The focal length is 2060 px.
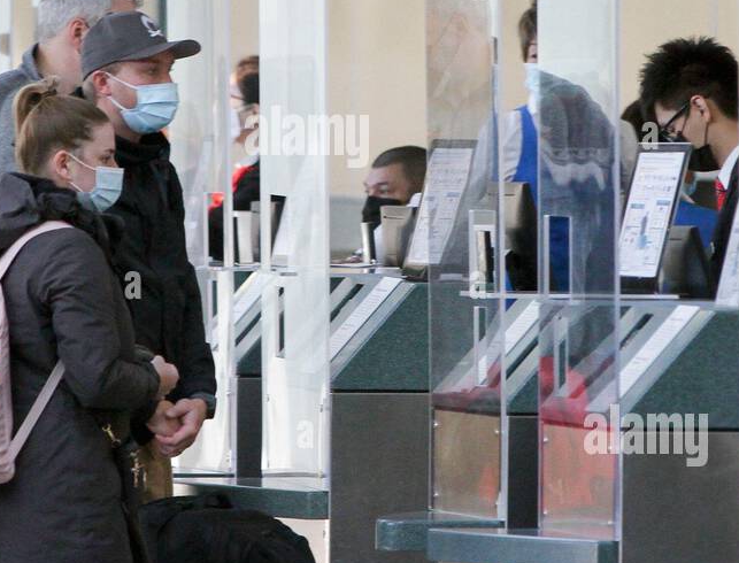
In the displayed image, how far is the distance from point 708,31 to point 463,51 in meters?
6.03

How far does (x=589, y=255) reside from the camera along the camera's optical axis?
4.17m

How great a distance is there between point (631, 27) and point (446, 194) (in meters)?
6.15

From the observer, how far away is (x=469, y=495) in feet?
14.6

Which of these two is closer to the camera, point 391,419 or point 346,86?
point 391,419

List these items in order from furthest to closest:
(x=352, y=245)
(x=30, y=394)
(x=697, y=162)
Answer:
(x=352, y=245) > (x=697, y=162) > (x=30, y=394)

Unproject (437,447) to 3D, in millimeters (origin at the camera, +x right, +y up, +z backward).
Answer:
(147, -360, -4492)

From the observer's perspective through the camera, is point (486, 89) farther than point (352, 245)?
No

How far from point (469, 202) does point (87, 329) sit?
105 centimetres

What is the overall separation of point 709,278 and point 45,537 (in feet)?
5.00

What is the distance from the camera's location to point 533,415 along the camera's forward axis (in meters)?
4.38

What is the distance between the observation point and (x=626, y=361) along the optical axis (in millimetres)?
4079

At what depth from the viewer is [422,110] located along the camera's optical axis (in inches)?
451

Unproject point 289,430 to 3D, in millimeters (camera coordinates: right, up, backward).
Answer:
(-190, -352, -4884)

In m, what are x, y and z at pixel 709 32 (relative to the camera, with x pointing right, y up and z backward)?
(1.66, 1.21, -10.06)

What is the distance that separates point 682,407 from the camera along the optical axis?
3.99 metres

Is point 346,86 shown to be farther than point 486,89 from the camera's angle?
Yes

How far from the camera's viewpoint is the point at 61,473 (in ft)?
12.2

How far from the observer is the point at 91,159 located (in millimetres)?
3919

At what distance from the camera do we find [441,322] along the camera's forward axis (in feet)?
14.5

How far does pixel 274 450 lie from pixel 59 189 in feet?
4.35

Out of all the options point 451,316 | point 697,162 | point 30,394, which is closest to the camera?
point 30,394

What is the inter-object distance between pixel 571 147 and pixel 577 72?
150mm
